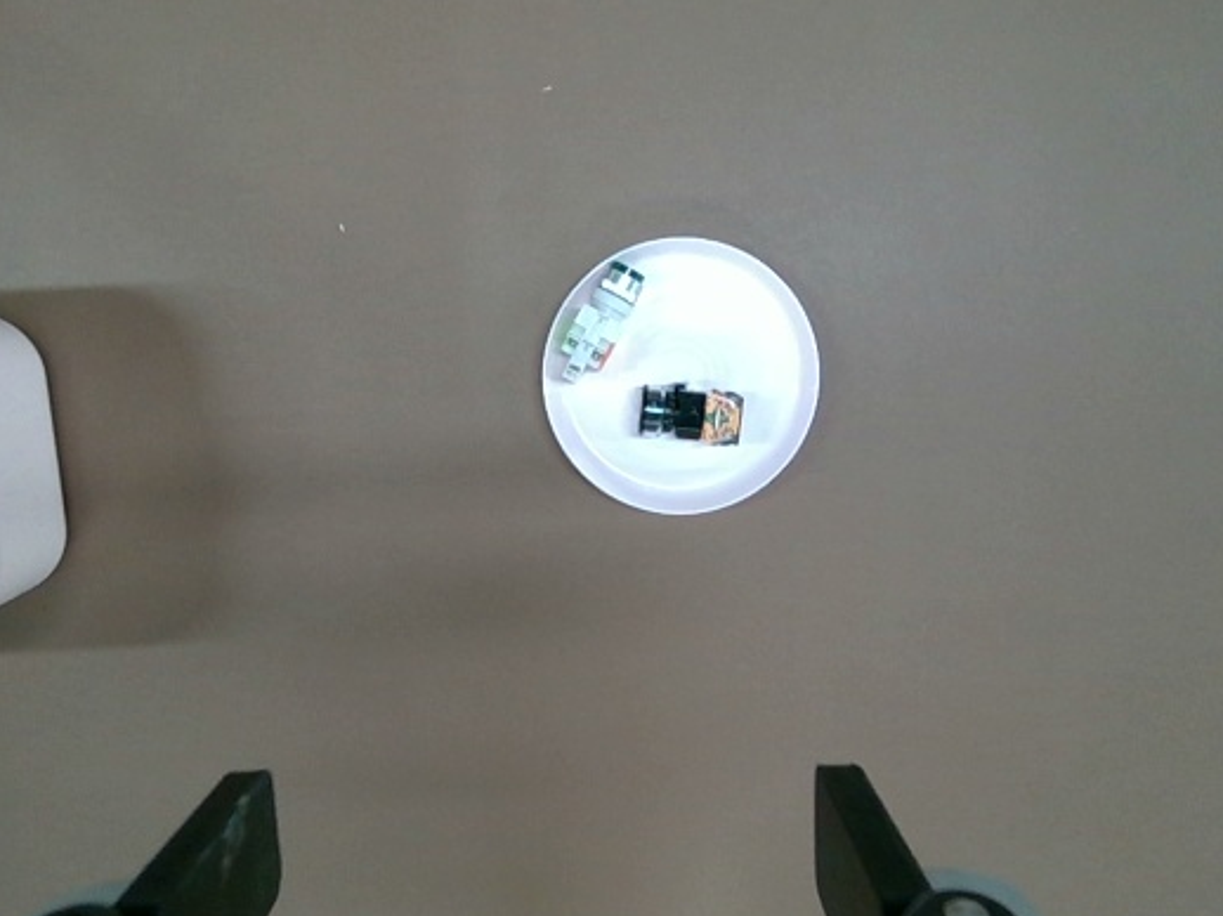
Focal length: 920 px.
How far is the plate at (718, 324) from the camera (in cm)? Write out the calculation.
Real span ≈ 18.5 cm
Edges: (541, 376), (818, 376)
Apparent span = 818 − 541 = 277 px
Depth = focal length × real span ÷ apparent span = 920 × 18.5 ÷ 277 = 61.4 cm
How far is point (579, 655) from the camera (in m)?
0.652
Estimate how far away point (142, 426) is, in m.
0.643
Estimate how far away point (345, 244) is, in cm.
62.4
